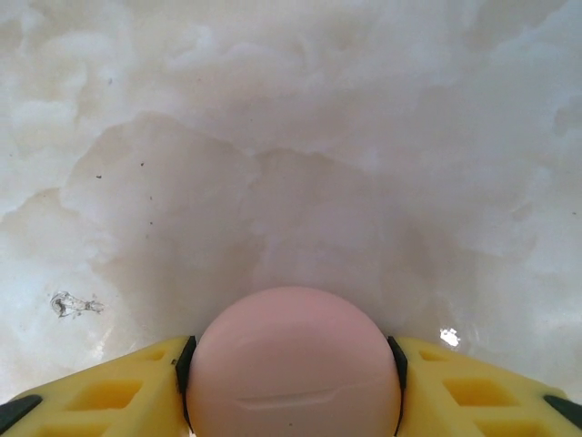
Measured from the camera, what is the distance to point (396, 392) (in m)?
0.077

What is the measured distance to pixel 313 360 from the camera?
0.240 ft

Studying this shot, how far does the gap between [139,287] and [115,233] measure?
15 millimetres

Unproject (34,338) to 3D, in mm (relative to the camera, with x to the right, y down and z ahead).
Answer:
(-71, 32, 97)

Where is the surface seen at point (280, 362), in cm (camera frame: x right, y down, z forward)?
(-0.2, 2.9, 7.3)

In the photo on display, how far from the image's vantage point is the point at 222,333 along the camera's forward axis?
7.7 cm

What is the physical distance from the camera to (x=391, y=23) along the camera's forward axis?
82 mm

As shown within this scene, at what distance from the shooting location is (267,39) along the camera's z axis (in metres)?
0.084

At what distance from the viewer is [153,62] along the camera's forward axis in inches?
3.35

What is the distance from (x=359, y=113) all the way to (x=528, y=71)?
4.0cm

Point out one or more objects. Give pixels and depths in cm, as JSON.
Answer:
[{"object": "pink round case", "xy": [291, 337], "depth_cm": 7.4}]

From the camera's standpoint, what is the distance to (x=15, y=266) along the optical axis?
9.4 cm

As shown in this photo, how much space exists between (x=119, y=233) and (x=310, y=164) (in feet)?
0.171

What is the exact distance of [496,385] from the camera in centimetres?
6.9

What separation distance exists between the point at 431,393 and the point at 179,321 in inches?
2.49
